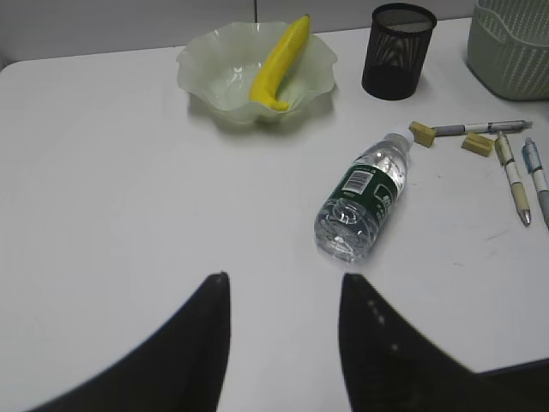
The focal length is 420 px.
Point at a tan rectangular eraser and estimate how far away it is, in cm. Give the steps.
Pixel: (424, 135)
Opposite edges: (409, 129), (433, 139)
Size in the image = sqrt((433 - 409)**2 + (139 - 129)**2) = 26 px
Actual size ~ 3.0 cm
Distance = focal length * actual size / size in the image = 420 * 3.0 / 26 = 48.5 cm
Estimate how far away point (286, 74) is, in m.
0.61
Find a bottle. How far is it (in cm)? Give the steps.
Pixel: (355, 210)
Opposite edges: (343, 177), (392, 204)
Size in the image = sqrt((392 - 343)**2 + (204 - 177)**2) = 56 px
Actual size ~ 5.4 cm
Distance = focal length * actual size / size in the image = 420 * 5.4 / 56 = 40.5 cm
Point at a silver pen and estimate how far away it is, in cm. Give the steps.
Pixel: (513, 126)
Opposite edges: (436, 132), (532, 125)
Size in the image = sqrt((532 - 436)**2 + (132 - 125)**2) = 96 px
Actual size ~ 12.8 cm
Distance = focal length * actual size / size in the image = 420 * 12.8 / 96 = 56.0 cm
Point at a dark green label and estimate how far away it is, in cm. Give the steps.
Pixel: (364, 184)
Opposite edges: (344, 177), (391, 204)
Size in the image = sqrt((391 - 344)**2 + (204 - 177)**2) = 54 px
Actual size ~ 5.3 cm
Distance = focal length * actual size / size in the image = 420 * 5.3 / 54 = 41.2 cm
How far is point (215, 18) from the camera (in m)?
0.68
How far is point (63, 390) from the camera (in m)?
0.33
